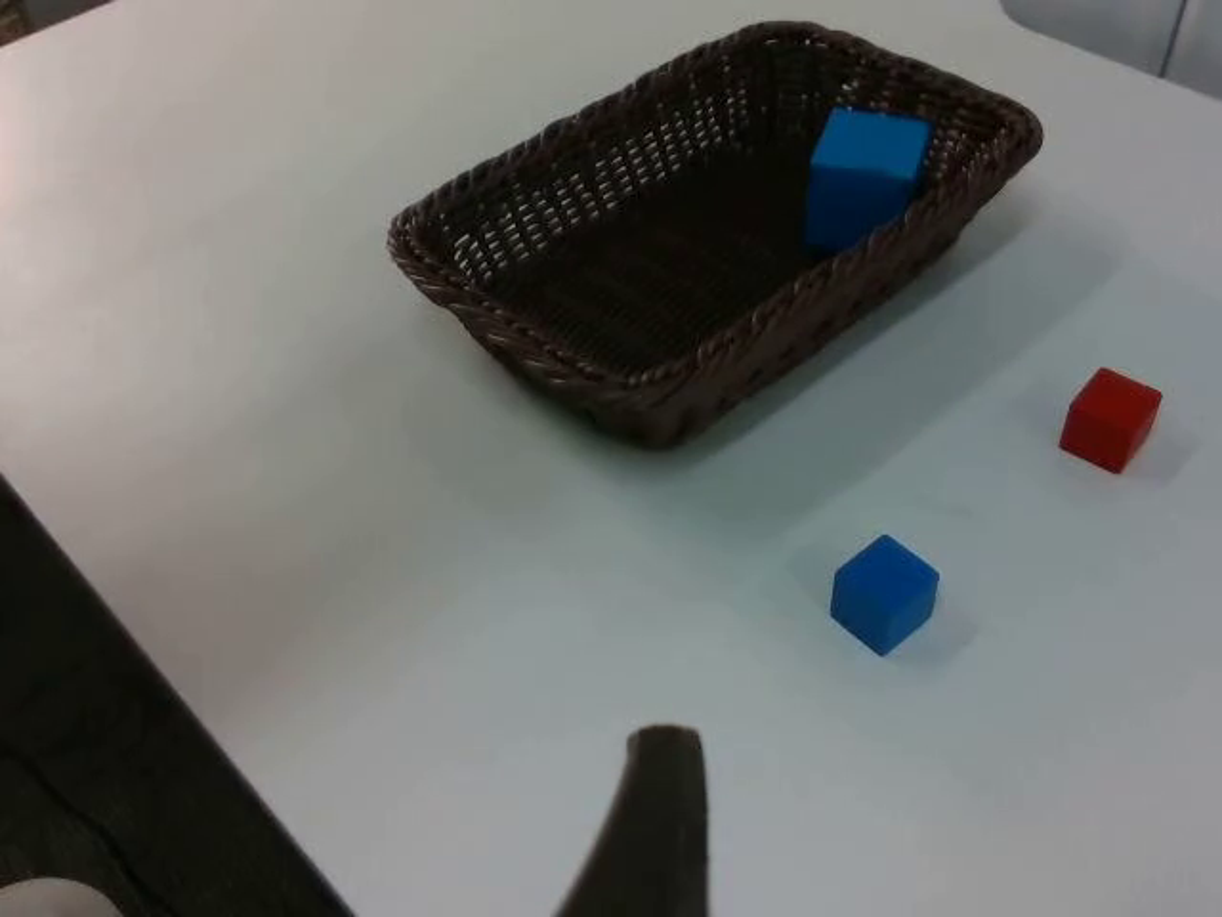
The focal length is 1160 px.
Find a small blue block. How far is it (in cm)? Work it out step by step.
Position in the image: (884, 591)
Endpoints: (852, 633), (915, 554)
Size in the image = √((915 − 852)² + (633 − 554)²) = 101 px
Actual size ≈ 4.1 cm
Depth = focal length × actual size ÷ size in the image = 1160 × 4.1 ÷ 101 = 47.1 cm
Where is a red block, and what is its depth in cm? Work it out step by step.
Position in the image: (1114, 411)
Endpoints: (1091, 460), (1128, 378)
Size in the image = √((1128 − 1091)² + (460 − 378)²) = 90 px
Actual size ≈ 4.0 cm
Depth = focal length × actual size ÷ size in the image = 1160 × 4.0 ÷ 90 = 51.6 cm
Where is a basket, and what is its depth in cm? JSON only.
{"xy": [625, 258], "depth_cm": 63.7}
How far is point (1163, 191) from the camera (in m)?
0.68
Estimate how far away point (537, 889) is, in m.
0.41
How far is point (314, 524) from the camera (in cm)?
53.6
